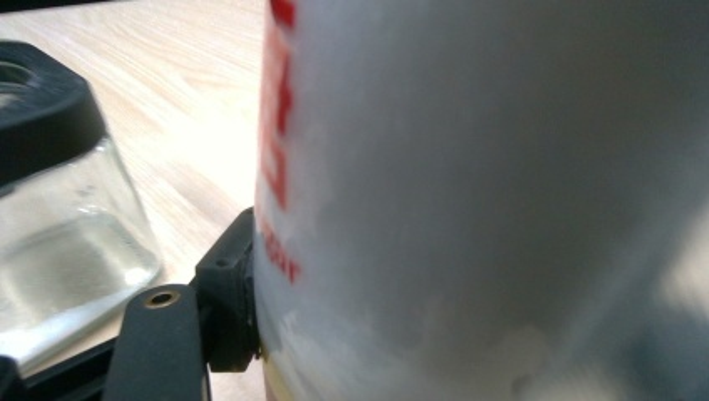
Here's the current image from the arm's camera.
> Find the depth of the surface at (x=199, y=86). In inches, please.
Around 12.1 inches.
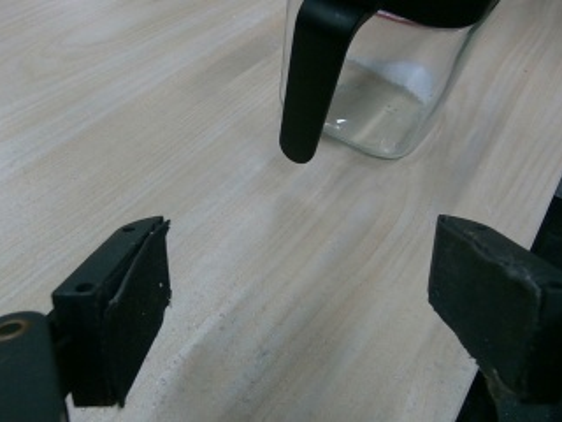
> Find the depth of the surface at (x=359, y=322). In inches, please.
Around 5.4 inches.
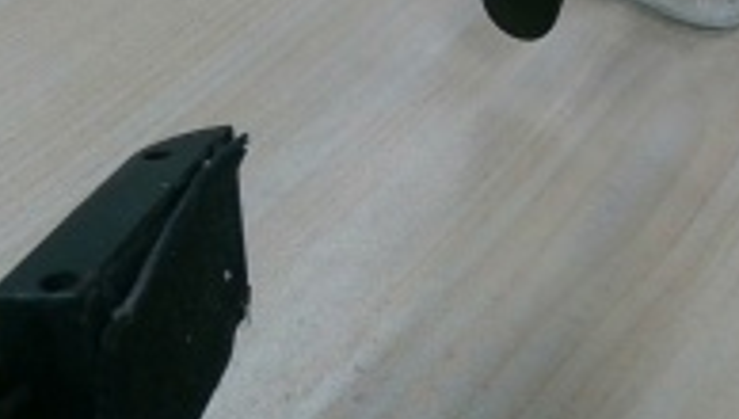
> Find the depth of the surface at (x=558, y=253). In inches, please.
Around 5.8 inches.
